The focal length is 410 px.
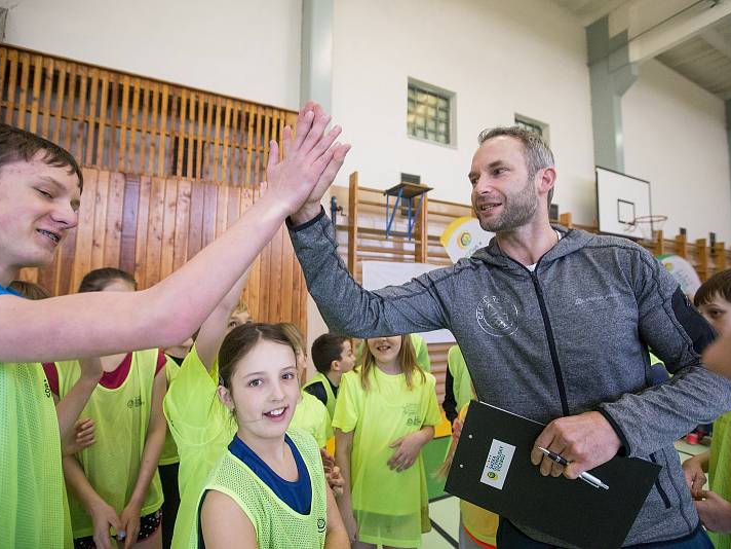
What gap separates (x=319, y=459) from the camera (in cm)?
144

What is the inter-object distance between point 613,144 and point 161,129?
761 centimetres

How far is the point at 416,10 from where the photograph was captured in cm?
601

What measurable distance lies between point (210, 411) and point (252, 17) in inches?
195

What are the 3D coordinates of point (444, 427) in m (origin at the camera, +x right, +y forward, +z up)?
(0.77, 3.99, -1.49)

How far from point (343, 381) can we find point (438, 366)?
374cm

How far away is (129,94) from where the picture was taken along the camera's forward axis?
410cm

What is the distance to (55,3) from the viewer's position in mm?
3882

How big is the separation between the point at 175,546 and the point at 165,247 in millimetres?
3412

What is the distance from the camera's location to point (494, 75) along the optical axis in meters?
6.78

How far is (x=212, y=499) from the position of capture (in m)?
1.09

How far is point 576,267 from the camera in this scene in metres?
1.27

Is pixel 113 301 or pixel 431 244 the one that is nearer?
pixel 113 301

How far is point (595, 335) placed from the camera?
116 cm

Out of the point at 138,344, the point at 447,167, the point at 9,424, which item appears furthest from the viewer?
the point at 447,167

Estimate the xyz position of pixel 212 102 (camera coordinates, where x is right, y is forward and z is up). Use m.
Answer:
(-1.67, 4.40, 1.87)

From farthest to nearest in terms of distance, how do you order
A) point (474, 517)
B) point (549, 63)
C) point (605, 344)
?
point (549, 63) → point (474, 517) → point (605, 344)

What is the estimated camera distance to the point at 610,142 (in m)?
7.66

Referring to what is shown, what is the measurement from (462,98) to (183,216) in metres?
4.61

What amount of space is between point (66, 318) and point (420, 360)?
95.9 inches

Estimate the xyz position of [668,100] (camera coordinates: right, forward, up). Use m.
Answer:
(7.01, 9.46, 4.02)

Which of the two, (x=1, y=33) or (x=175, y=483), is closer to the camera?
(x=175, y=483)

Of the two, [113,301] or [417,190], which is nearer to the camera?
[113,301]
